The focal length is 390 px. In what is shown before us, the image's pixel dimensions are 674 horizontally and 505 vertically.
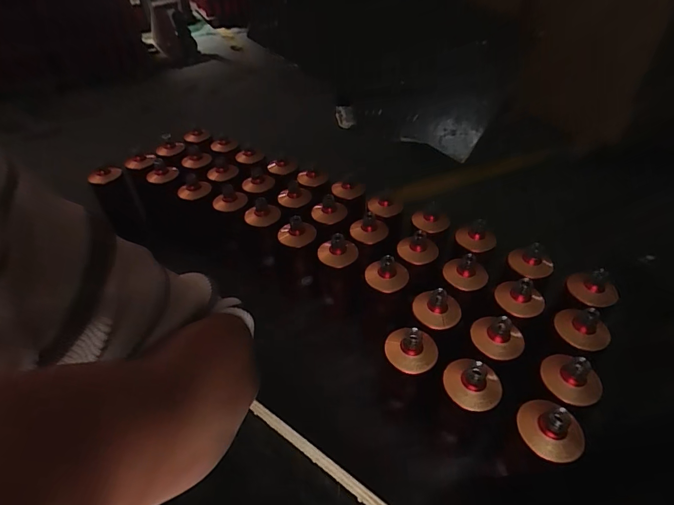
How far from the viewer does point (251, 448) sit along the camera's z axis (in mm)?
505

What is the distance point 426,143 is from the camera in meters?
1.995

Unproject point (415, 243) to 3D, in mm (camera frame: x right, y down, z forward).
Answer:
(152, -17, 751)

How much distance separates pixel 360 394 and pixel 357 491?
0.929ft

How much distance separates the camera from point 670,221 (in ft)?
5.100

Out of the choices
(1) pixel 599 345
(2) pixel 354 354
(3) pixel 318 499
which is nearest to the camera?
(3) pixel 318 499

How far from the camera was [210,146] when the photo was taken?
1127 mm

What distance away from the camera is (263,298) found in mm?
882

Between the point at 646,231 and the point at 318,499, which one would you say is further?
the point at 646,231

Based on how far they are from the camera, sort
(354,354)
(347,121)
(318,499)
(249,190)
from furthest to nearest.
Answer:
(347,121)
(249,190)
(354,354)
(318,499)

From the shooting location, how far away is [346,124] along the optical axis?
2.460 m

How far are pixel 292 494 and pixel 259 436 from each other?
0.094 metres

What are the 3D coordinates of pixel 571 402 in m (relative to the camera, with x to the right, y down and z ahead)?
(0.324, 0.207, 0.536)

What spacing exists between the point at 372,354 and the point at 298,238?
0.911ft

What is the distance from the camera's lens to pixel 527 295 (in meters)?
0.651

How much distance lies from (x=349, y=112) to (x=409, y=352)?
195.9 centimetres

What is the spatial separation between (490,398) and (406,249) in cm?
31.5

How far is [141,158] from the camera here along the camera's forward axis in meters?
1.110

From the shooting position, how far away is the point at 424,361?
570mm

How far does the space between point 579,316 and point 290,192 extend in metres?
0.620

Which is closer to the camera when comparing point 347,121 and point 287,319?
point 287,319

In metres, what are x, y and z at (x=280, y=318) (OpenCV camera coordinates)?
(-0.127, 0.146, 0.863)
